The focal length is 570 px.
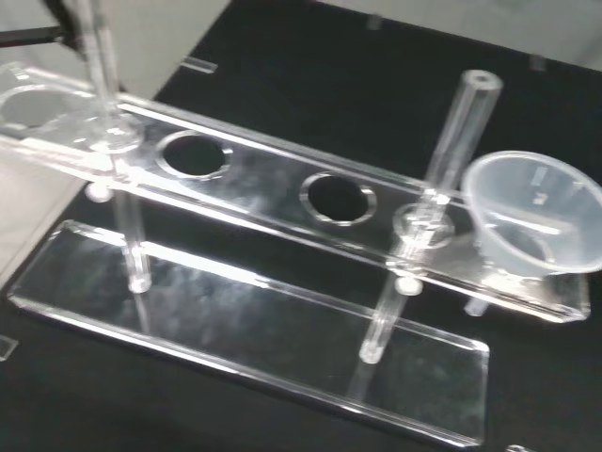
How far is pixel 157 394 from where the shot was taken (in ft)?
1.48

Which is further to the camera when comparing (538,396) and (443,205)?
(538,396)

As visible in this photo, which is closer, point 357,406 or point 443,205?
point 443,205

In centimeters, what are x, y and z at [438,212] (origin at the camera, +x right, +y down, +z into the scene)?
(8.2, -0.9, 35.0)

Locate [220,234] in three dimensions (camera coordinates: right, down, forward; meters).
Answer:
(-0.081, 0.008, 0.562)

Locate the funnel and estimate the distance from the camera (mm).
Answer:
(537, 220), 362 mm

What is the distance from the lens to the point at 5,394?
17.24 inches

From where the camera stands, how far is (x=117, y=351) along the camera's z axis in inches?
18.55

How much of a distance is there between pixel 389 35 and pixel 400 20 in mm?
80

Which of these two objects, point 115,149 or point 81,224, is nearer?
point 115,149

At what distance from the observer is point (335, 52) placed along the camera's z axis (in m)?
0.81

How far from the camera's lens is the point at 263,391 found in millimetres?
463

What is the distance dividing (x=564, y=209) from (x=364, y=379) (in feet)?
0.71

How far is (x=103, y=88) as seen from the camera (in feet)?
1.15

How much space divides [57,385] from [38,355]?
0.108 ft

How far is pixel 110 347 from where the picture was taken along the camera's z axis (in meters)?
0.47

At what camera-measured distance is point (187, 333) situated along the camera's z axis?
488mm

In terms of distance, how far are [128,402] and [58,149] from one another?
202 mm
